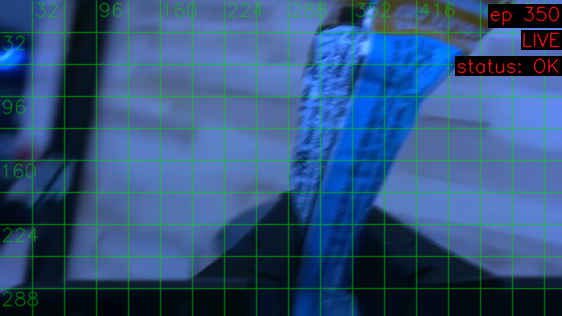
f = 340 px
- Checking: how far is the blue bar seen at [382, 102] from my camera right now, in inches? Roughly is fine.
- ~3 inches.
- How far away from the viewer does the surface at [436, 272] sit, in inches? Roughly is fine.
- ~2 inches.
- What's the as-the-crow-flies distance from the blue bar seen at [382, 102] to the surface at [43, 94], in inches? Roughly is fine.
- ~26 inches.
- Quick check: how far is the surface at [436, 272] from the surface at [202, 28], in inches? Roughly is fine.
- ~17 inches.
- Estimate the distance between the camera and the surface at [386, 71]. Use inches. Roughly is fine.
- ~3 inches.
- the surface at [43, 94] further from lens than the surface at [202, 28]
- Yes.
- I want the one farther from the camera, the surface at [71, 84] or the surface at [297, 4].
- The surface at [71, 84].
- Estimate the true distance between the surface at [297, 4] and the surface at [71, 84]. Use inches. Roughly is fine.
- ~15 inches.
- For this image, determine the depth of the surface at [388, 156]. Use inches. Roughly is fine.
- ~3 inches.
